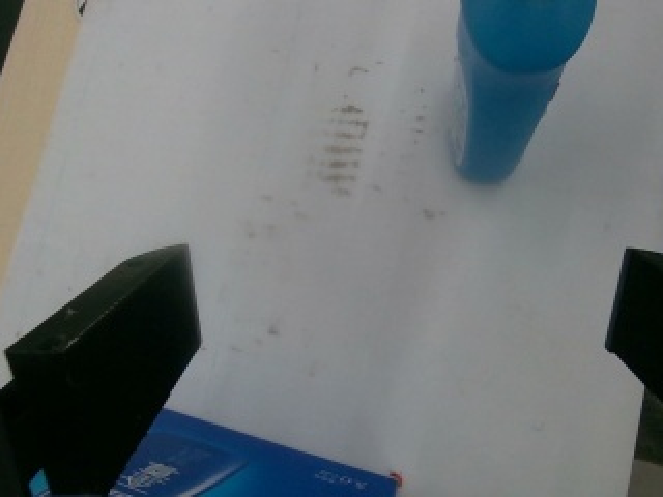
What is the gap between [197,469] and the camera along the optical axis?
262 mm

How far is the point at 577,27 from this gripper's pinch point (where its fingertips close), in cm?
13.4

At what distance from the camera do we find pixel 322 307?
1.097 feet

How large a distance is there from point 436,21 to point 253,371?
1.000 feet

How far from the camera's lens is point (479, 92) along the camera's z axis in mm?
204

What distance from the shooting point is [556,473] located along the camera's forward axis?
0.937 feet

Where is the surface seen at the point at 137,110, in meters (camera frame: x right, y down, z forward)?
(-0.165, -0.118, 0.392)

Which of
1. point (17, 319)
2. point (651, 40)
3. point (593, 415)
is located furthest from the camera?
point (17, 319)

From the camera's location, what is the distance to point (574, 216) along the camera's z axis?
30.7cm

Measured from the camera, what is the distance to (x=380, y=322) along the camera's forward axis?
0.324 meters

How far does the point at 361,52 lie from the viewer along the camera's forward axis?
358mm

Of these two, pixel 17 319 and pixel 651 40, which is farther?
pixel 17 319

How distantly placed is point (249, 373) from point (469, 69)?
0.837 feet

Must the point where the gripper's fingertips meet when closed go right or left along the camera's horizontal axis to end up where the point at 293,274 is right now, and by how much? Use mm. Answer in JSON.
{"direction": "left", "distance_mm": 44}

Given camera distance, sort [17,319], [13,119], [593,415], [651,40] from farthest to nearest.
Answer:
[13,119] → [17,319] → [651,40] → [593,415]

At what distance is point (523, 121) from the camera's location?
0.724 ft

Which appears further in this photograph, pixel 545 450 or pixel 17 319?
pixel 17 319

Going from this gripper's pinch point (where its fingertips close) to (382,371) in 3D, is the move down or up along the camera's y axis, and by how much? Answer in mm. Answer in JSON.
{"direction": "down", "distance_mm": 80}

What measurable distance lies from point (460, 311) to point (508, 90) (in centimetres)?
16.8

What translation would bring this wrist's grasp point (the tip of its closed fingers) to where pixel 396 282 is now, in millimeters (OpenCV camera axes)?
(32, 17, 213)

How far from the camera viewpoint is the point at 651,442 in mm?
387

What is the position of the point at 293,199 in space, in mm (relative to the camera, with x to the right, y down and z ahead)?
(-29, -38, 352)

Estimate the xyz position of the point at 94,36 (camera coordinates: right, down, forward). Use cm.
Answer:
(-21.2, -19.0, 41.3)

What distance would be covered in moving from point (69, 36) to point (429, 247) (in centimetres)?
38.9

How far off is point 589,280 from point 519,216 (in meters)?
0.064

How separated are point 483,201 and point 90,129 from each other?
1.102ft

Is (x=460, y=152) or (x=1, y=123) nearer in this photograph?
(x=460, y=152)
